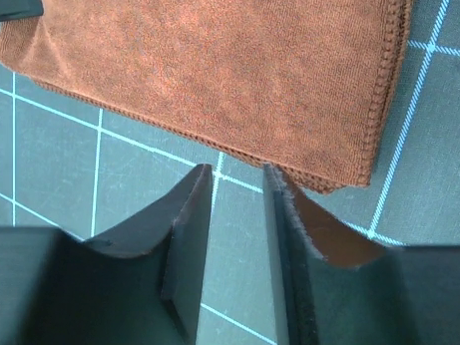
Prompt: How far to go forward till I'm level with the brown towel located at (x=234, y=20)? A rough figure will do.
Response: 4 inches

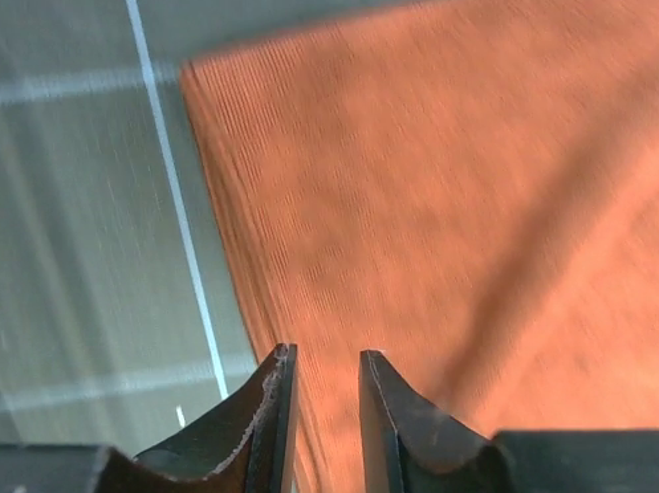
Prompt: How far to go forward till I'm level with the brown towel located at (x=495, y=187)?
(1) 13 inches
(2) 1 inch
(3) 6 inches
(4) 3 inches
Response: 4

